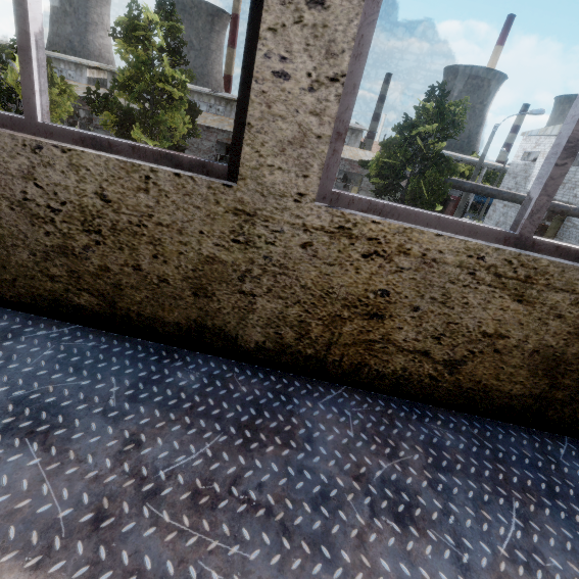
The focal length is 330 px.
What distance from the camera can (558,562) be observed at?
121 centimetres

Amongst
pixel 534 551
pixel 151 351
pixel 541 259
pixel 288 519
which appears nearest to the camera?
pixel 288 519

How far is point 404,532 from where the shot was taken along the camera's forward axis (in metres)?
1.18

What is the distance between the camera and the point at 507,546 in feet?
4.00

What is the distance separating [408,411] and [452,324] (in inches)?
20.4

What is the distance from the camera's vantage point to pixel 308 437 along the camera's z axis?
1.45 m

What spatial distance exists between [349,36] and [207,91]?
46.9 m

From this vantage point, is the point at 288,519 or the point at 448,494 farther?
the point at 448,494

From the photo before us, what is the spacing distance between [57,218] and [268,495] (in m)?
1.51

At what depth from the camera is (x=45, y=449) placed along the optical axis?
115 cm

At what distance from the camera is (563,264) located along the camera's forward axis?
145cm

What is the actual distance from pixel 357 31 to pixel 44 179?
4.78 feet

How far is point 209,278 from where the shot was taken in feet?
5.23

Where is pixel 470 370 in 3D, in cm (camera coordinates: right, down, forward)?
(93, 41, 171)

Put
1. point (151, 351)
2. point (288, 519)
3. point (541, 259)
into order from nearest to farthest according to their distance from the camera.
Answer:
point (288, 519) < point (541, 259) < point (151, 351)

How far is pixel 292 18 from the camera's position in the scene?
1143 mm

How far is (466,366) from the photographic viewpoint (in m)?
1.70

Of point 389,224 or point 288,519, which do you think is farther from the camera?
point 389,224

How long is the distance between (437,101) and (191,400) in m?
19.2

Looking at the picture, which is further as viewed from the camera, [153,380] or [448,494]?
[153,380]

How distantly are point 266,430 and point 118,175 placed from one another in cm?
129

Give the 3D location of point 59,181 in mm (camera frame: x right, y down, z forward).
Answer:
(-1033, -487, 1443)

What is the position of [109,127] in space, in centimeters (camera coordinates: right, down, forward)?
(-911, -824, 1624)
